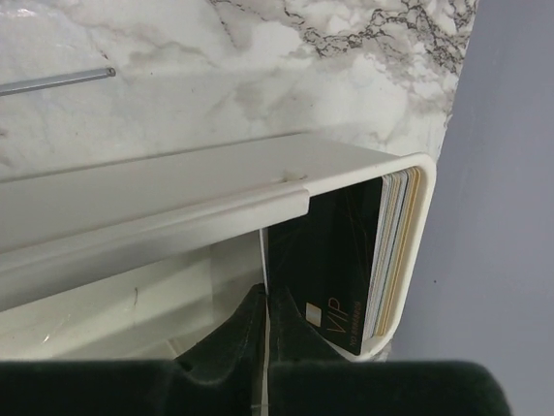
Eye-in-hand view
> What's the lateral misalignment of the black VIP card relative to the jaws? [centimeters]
1.9 to the right
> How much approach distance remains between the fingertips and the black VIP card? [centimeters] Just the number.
1.1
